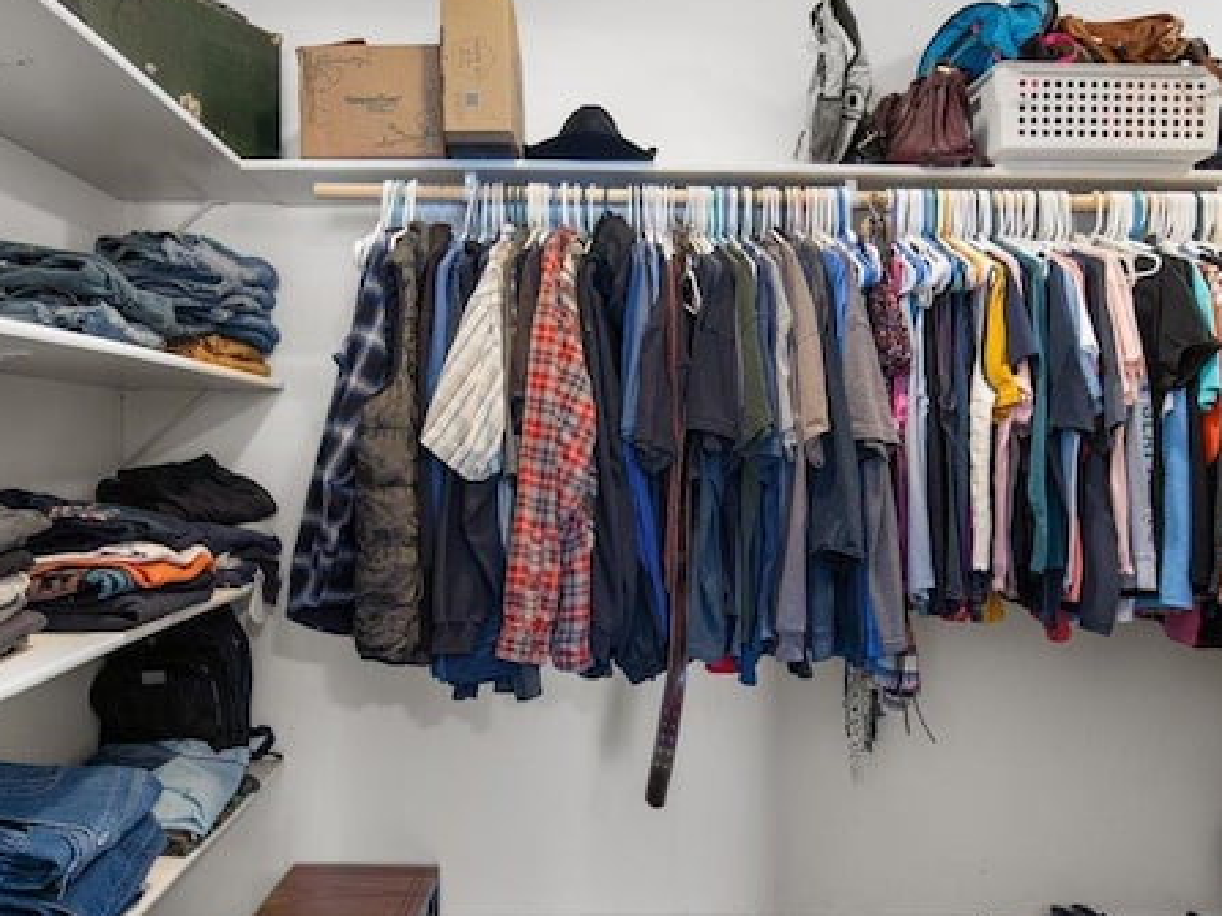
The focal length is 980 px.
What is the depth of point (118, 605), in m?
1.50
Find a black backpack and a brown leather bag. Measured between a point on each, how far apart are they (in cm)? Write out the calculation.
Black backpack: at (181, 687), depth: about 187.8 cm
Brown leather bag: at (1146, 45), depth: about 187.8 cm
Difference across the image: about 222.0 cm
Depth difference = 187.8 - 187.8 = 0.0 cm
Distance = sqrt(difference across the image^2 + depth difference^2) = sqrt(222.0^2 + 0.0^2) = 222.0 cm
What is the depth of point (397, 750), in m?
2.12
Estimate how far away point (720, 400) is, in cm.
154.3
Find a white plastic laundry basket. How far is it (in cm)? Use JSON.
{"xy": [1097, 113], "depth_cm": 183.9}
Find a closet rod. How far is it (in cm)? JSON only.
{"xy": [682, 190], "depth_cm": 182.7}
